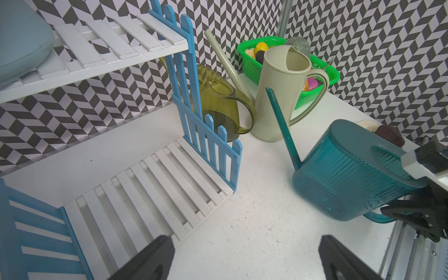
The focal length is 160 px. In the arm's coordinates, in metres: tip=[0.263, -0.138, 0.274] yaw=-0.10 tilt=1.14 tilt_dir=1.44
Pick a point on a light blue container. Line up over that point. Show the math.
Light blue container: pixel (350, 176)
Spot straight below the gripper: (222, 264)
Offset right in the picture ≈ 0.214 m
Offset up in the picture ≈ 0.112 m
Picture right, in the arm's axes = (cos(yaw), sin(yaw)) = (cos(-0.10), sin(-0.10)) = (0.995, -0.100)
Picture up, in the arm's axes = (-sin(yaw), cos(yaw)) = (0.100, 0.995)
Move = offset right × picture right + offset up × picture up = 0.214 × (0.995, -0.100) + 0.112 × (0.100, 0.995) = (0.224, 0.090) m
New position = tip + move = (0.263, -0.138) + (0.224, 0.090) = (0.487, -0.048) m
Length of the move = √(0.224² + 0.090²) = 0.241 m
Lined up before the move (within 0.02 m)? 0.241 ≥ 0.02, so no
